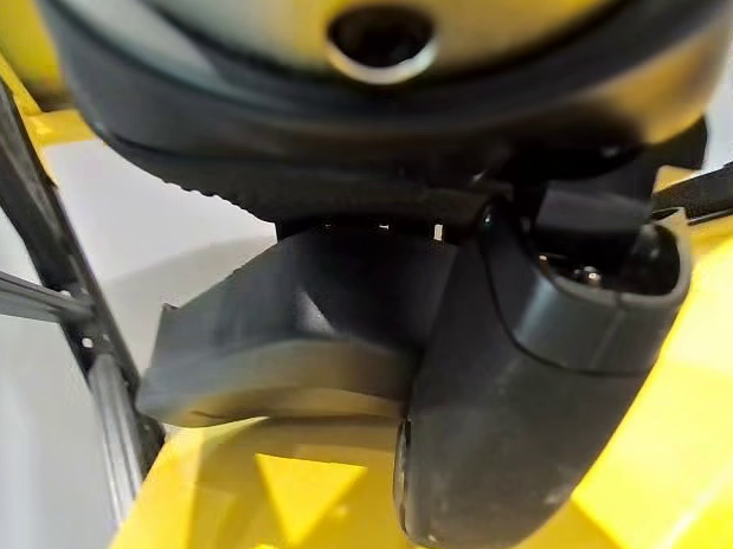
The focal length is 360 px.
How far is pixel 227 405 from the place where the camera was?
114 millimetres

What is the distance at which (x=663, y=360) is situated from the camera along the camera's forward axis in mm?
139

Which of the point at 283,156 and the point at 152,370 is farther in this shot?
the point at 152,370

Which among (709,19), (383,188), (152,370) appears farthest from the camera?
(152,370)

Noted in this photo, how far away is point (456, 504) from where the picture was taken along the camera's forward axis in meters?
0.075

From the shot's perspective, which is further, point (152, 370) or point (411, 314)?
point (152, 370)

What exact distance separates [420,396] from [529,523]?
3.5 cm

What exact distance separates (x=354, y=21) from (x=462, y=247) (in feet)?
0.130

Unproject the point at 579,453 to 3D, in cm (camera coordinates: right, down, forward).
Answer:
(3.9, 3.3, 6.3)

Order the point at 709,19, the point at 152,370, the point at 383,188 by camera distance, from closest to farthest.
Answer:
1. the point at 709,19
2. the point at 383,188
3. the point at 152,370

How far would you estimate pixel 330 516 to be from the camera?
0.111 meters

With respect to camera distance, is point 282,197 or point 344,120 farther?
point 282,197

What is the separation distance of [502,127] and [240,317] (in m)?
0.076

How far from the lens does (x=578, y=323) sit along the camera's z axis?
5.2cm

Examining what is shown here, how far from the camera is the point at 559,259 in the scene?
0.197ft

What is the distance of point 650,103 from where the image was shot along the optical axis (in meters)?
0.048

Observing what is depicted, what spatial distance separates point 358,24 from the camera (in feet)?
0.148

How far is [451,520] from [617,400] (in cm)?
4.6

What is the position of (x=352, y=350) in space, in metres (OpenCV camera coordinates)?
(-0.003, 0.017, 0.080)

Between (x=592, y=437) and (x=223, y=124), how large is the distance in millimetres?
81

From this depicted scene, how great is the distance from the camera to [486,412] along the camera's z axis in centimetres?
6.4

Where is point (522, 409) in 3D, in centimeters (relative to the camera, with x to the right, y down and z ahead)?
(2.7, 2.4, 6.1)

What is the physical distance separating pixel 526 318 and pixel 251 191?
0.054 m
